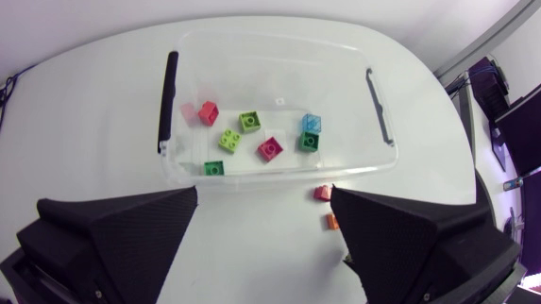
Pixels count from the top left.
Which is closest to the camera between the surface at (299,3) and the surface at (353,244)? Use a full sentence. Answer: Of the surface at (353,244) and the surface at (299,3), the one nearer the lens is the surface at (353,244).
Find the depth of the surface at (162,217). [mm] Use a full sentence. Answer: The camera depth at the surface at (162,217) is 72 millimeters.
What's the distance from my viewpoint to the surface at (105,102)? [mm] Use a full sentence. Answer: The distance from the camera to the surface at (105,102) comes out to 334 millimeters.
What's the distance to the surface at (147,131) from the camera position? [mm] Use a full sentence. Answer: In camera coordinates, the surface at (147,131) has a depth of 346 millimeters.
